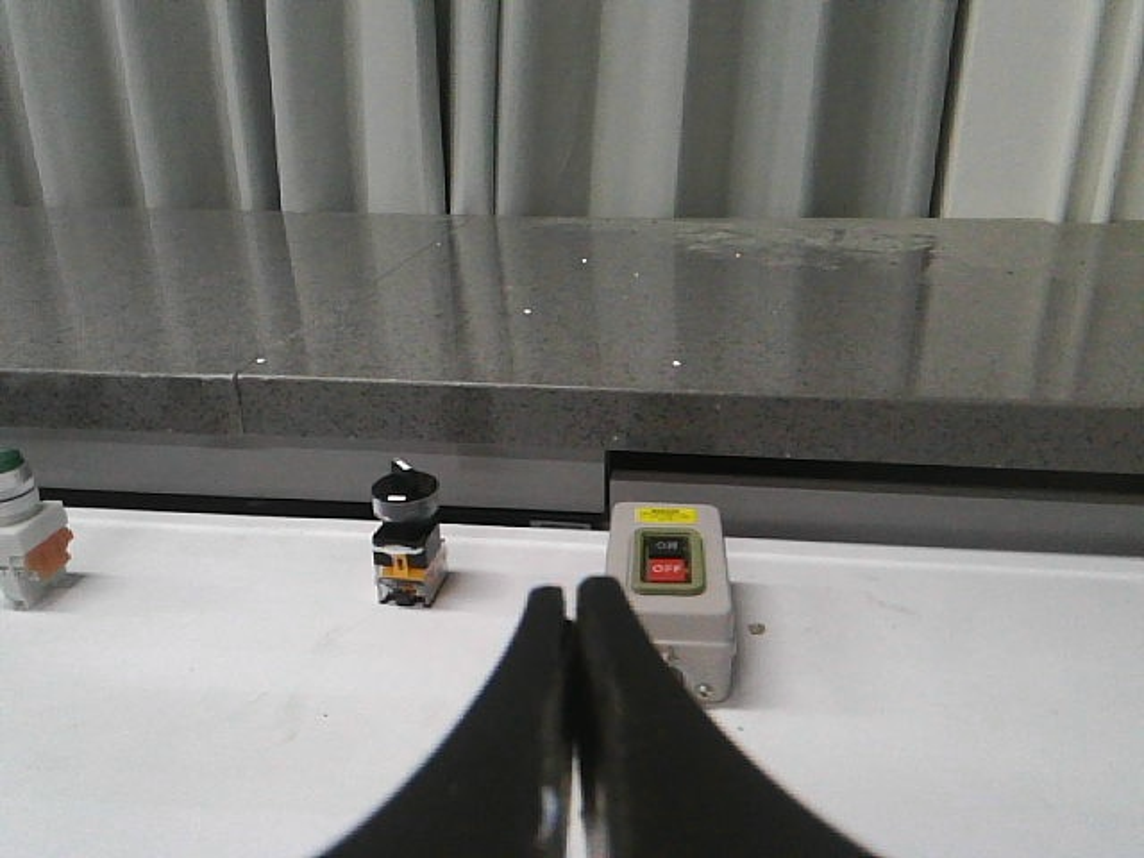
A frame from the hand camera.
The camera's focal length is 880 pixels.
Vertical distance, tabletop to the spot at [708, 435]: 7cm.
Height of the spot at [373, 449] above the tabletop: 5cm.
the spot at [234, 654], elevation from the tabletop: 0cm.
